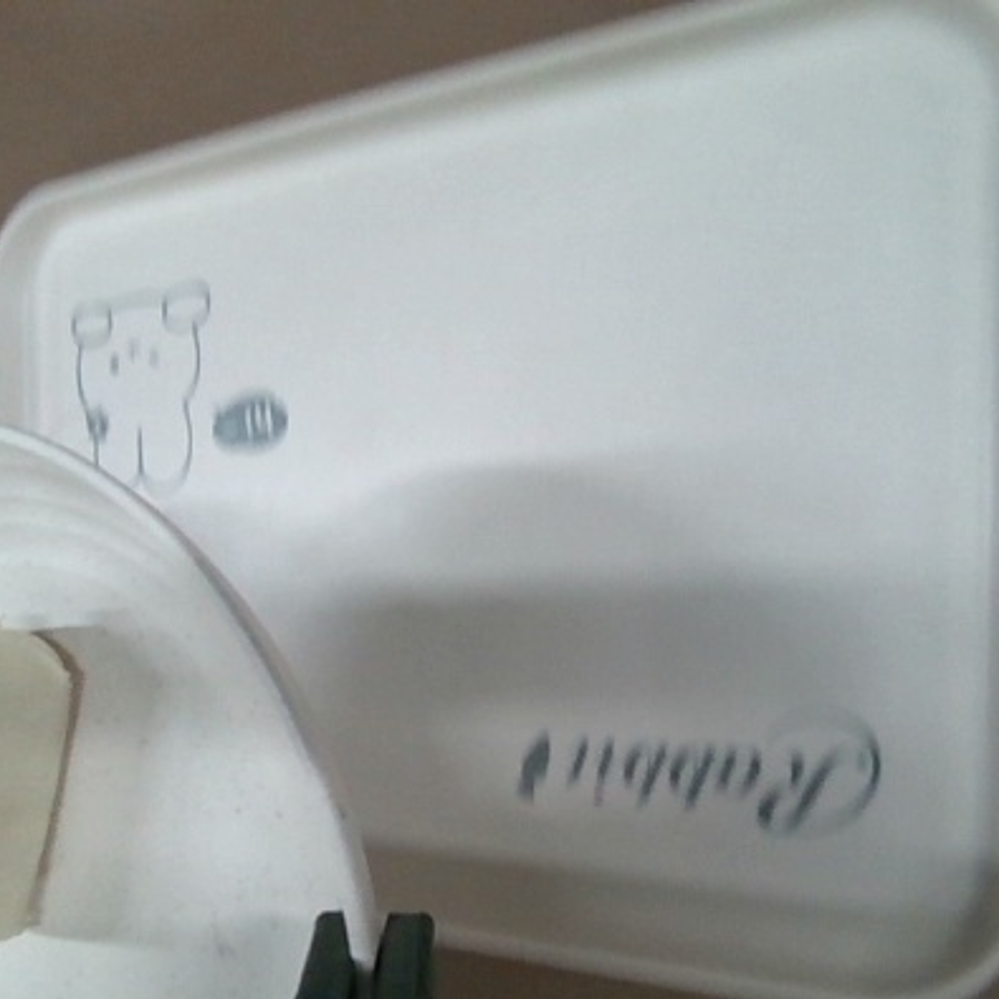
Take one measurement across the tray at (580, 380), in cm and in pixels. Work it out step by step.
Physical size ≈ 23.1 cm
Edge pixels: (515, 56), (515, 954)
Size in pixels = 954 − 56 = 898 px
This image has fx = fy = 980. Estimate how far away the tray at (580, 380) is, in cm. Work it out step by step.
Distance from the camera = focal length × physical size ÷ size in pixels = 980 × 23.1 ÷ 898 = 25.2 cm
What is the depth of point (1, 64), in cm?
33.7
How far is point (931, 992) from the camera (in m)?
0.20
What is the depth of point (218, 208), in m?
0.29
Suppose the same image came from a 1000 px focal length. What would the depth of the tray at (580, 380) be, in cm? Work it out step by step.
Distance from the camera = focal length × physical size ÷ size in pixels = 1000 × 23.1 ÷ 898 = 25.7 cm
